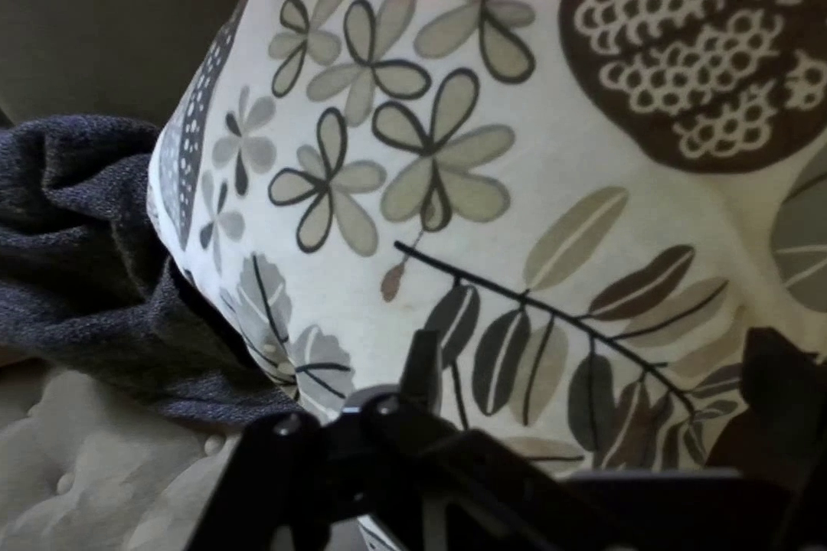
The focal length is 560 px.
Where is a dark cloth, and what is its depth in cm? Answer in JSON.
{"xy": [80, 253], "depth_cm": 42.7}
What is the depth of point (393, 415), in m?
0.111
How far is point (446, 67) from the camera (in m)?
0.200
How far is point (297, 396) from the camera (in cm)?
28.9
